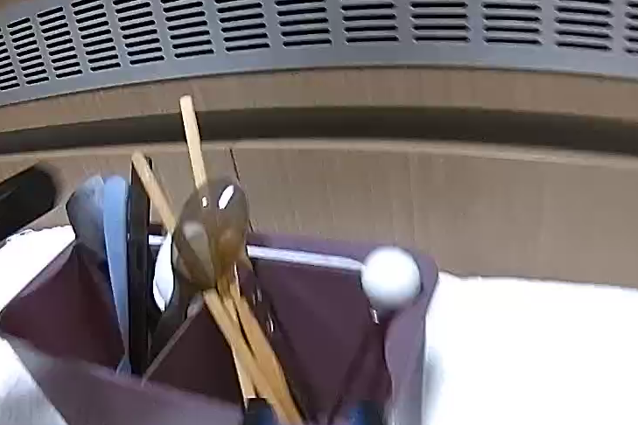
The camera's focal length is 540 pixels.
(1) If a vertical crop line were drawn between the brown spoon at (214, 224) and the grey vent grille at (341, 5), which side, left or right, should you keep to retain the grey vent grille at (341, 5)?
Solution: right
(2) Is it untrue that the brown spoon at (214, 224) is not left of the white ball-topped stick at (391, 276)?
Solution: yes
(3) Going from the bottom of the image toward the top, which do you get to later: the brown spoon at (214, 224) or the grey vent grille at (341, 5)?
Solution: the grey vent grille
